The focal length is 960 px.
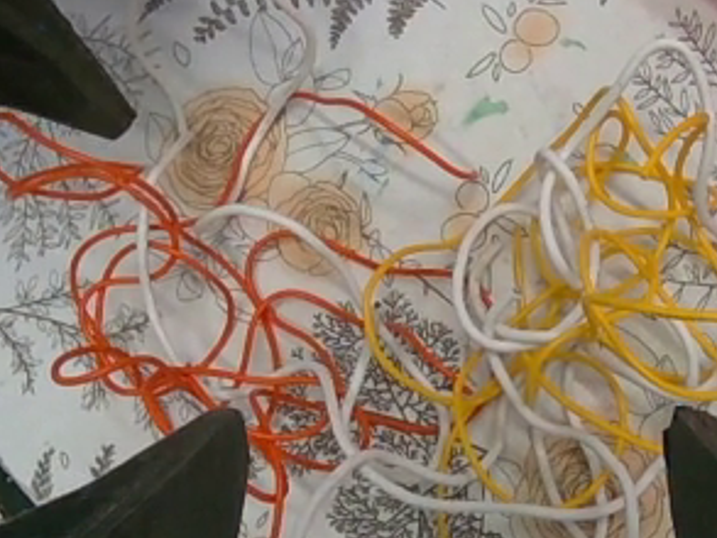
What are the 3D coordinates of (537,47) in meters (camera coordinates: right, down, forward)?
(0.050, -0.061, 0.265)

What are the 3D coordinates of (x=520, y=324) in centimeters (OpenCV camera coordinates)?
(4.1, 1.4, 24.4)

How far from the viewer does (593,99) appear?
10.04 inches

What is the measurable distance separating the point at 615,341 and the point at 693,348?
0.80 inches

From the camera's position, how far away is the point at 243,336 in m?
0.276

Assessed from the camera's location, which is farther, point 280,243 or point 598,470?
point 280,243

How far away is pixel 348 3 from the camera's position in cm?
28.9

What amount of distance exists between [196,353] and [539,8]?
13.7 centimetres

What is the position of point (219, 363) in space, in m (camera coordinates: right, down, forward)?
(-0.039, 0.027, 0.277)

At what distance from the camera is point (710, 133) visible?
24.1 cm

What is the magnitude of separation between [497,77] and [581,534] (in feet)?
0.411

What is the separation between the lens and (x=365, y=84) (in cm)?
28.1

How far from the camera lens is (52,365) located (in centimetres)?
29.6

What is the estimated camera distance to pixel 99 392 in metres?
0.288

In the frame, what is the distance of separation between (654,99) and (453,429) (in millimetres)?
102

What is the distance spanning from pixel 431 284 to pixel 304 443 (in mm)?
55

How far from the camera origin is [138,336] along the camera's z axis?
0.288 meters

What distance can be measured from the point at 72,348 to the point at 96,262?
0.087ft

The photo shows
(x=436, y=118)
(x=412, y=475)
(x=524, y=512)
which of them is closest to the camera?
(x=524, y=512)

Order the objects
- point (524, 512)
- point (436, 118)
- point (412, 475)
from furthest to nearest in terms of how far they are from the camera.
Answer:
point (436, 118) > point (412, 475) > point (524, 512)

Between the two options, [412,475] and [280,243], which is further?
[280,243]

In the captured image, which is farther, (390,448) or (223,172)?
(223,172)

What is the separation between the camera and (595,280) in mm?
239
